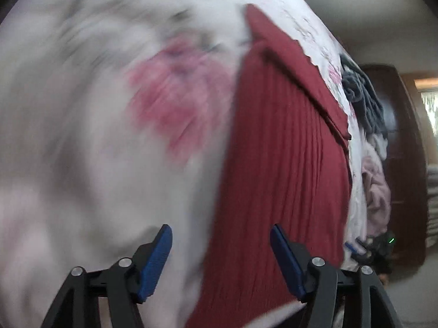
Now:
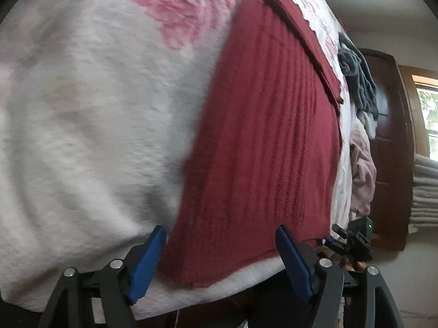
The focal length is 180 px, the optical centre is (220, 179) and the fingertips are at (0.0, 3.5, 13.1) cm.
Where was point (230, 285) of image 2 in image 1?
out of view
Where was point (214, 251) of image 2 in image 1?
[230, 312]
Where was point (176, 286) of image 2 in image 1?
out of view
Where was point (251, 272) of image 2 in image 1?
[264, 321]
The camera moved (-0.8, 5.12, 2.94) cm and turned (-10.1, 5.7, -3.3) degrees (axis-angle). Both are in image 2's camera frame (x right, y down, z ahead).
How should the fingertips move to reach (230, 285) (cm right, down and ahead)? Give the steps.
In image 1: out of view, so can't triangulate
Depth: about 16.1 cm
Right of the camera: about 1.0 cm
Down from the camera: about 11.0 cm
From the fingertips = (right, down, depth) - fingertips = (1.0, 11.0, 16.1) - (0.0, 3.5, 13.1) = (1.0, 7.5, 3.0) cm
Would closing now pinch that exact spot? no
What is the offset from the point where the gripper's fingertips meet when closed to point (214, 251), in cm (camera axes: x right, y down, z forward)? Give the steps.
In image 1: (230, 312)
Lens distortion: too large to triangulate
Depth: about 13.2 cm
Right of the camera: about -0.5 cm
Down from the camera: about 5.7 cm
From the fingertips = (right, down, depth) - fingertips = (-0.5, 5.7, 13.2) - (0.0, 3.5, 13.1) = (-0.5, 2.2, 0.1) cm
Would closing now pinch that exact spot? no
